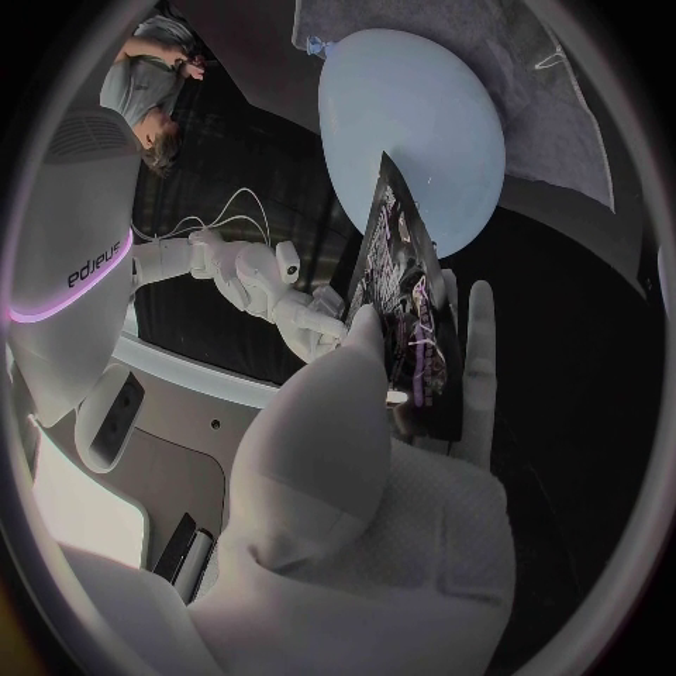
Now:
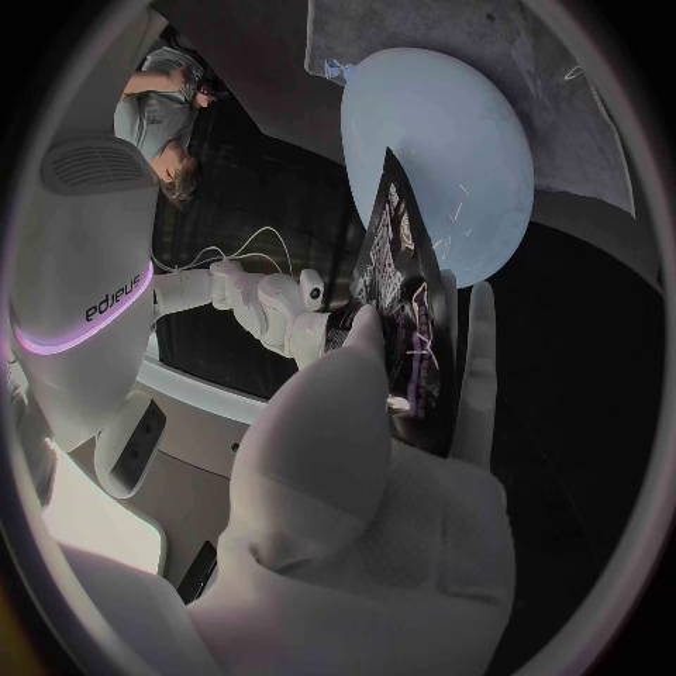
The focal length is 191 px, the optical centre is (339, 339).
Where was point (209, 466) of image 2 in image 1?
[187, 443]
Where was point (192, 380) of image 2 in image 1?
[170, 356]
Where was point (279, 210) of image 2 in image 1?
[263, 183]
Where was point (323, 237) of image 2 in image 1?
[306, 213]
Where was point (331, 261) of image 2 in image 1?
[314, 238]
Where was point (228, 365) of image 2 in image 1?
[207, 340]
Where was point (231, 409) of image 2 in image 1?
[209, 384]
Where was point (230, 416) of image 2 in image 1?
[208, 391]
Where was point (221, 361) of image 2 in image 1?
[200, 335]
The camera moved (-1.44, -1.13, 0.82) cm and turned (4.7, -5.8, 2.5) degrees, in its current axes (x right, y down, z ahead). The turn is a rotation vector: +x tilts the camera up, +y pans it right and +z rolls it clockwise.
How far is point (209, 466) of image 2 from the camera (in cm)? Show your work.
In image 1: (187, 443)
Lens distortion: too large to triangulate
Estimated depth ≈ 109.8 cm
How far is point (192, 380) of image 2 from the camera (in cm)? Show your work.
In image 1: (170, 356)
Lens distortion: too large to triangulate
Estimated depth ≈ 146.3 cm
